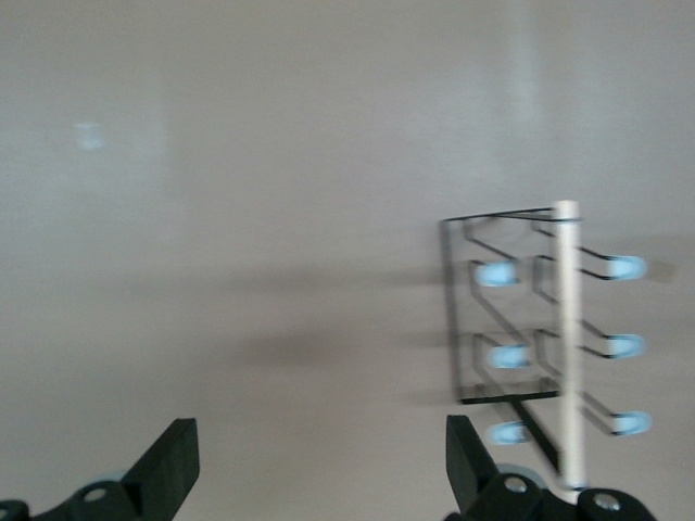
- Give me the depth of pixel (x=501, y=239).
- 48.7 centimetres
- Give me the depth of pixel (x=73, y=92).
- 49.3 centimetres
- Give me the depth of pixel (x=434, y=144).
- 47.7 centimetres
- Give me the depth of pixel (x=209, y=230).
- 50.6 centimetres
- Give me the depth of pixel (x=100, y=231).
- 51.4 centimetres
- Give me the depth of pixel (x=351, y=137).
- 48.1 centimetres
